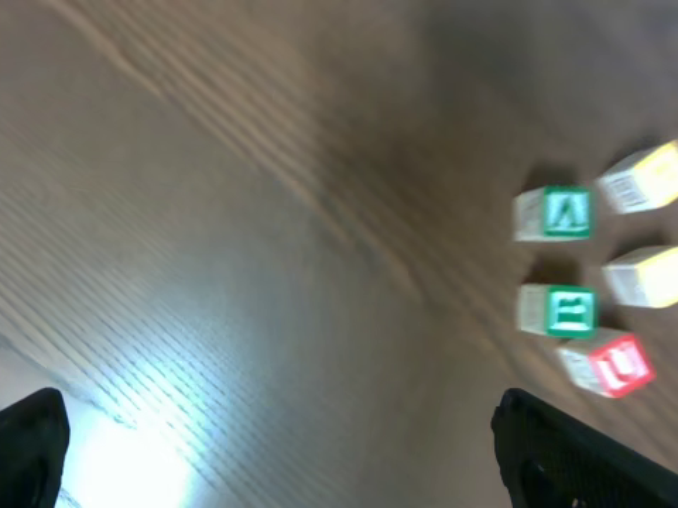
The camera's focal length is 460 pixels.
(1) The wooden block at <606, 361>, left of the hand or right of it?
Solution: Right!
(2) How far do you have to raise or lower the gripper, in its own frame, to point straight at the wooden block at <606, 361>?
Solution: Down: 105 mm
